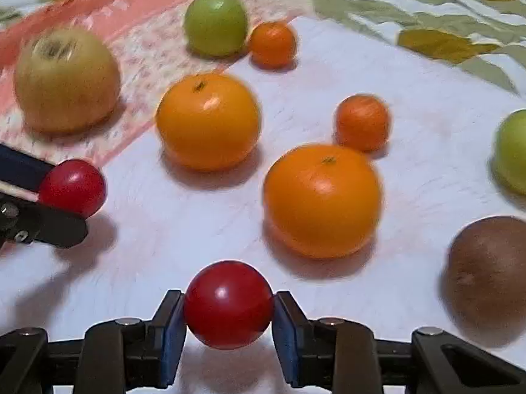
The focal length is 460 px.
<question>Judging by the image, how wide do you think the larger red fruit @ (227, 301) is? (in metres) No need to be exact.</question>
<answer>about 0.03 m</answer>
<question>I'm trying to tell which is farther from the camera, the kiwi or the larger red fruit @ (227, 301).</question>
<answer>the kiwi</answer>
